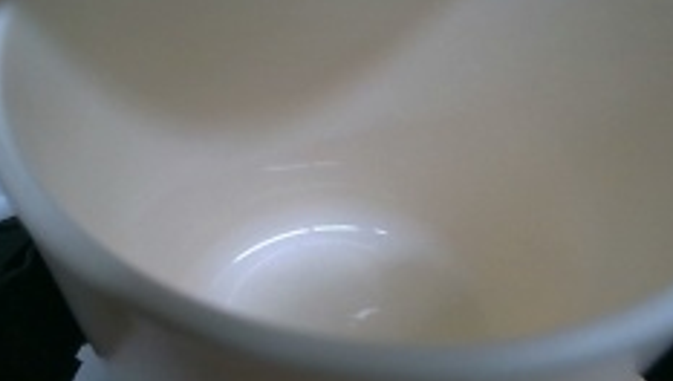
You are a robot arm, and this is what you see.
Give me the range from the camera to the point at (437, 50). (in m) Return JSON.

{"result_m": 0.110}

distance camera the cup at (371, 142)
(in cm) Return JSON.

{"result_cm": 13.2}

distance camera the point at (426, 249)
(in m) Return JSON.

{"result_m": 0.140}

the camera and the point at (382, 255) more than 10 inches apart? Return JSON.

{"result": false}

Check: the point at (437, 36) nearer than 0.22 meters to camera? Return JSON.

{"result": true}

